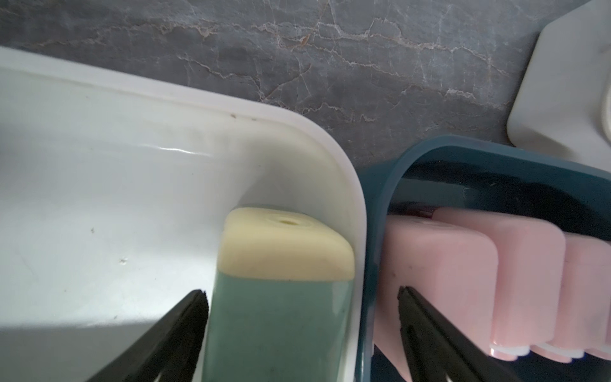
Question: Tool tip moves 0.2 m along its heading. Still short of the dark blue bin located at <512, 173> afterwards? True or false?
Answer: False

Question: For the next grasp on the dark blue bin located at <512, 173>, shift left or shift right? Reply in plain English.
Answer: Relative to my fingers, the dark blue bin located at <512, 173> is on my right.

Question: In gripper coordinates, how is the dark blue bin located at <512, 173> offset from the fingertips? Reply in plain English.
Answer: Measured from the fingertips in the gripper's frame, the dark blue bin located at <512, 173> lies 0.160 m to the right, 0.023 m up and 0.088 m forward.

